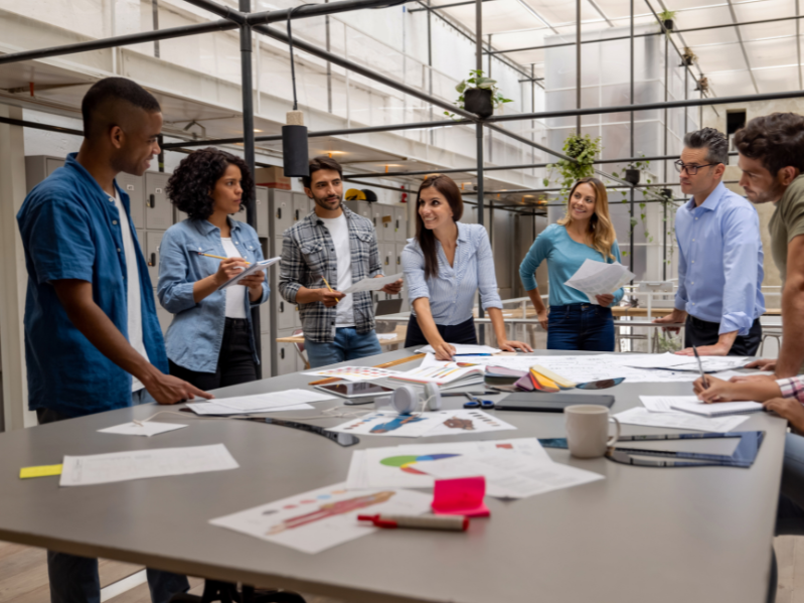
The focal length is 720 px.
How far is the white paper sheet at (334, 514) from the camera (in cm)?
106.6
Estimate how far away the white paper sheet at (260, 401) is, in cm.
197.9
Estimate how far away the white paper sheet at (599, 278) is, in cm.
327.1
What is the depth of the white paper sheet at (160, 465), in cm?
135.2
